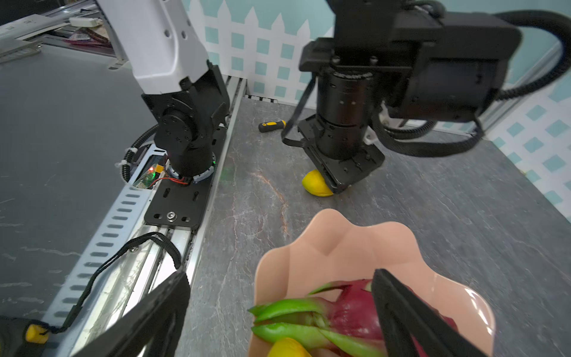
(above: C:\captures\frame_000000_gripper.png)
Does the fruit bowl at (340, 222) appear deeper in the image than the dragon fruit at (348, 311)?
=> yep
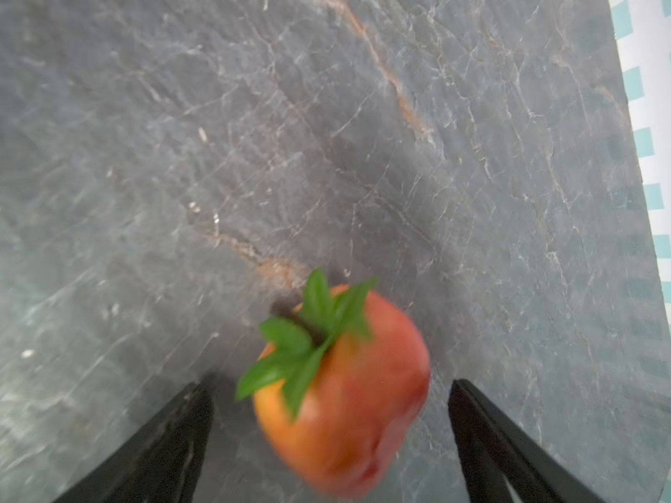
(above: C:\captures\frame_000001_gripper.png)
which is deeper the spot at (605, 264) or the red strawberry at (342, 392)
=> the spot at (605, 264)
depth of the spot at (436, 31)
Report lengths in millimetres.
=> 151 millimetres
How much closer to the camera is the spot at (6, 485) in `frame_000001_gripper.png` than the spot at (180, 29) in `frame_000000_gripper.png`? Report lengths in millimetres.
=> 101 millimetres
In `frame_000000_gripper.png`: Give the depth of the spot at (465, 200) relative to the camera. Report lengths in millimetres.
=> 396 millimetres
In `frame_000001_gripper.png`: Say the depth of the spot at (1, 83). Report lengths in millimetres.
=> 73 millimetres
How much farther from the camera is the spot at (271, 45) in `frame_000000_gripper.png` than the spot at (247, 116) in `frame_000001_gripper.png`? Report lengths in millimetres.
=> 377 millimetres
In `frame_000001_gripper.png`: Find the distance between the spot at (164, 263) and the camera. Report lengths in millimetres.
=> 93 millimetres
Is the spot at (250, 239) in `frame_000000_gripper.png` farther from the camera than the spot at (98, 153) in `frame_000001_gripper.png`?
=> yep
